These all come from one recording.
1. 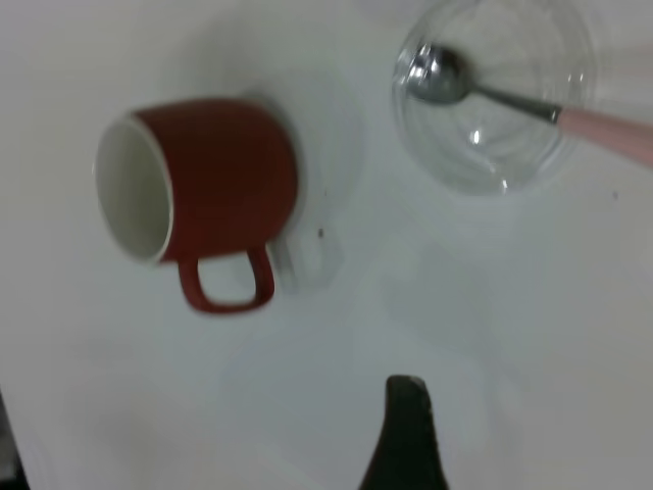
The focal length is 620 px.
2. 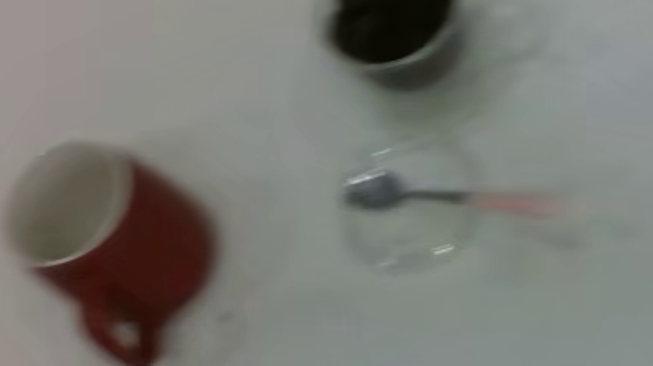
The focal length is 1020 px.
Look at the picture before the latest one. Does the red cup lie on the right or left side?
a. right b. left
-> b
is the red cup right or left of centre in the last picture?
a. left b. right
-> a
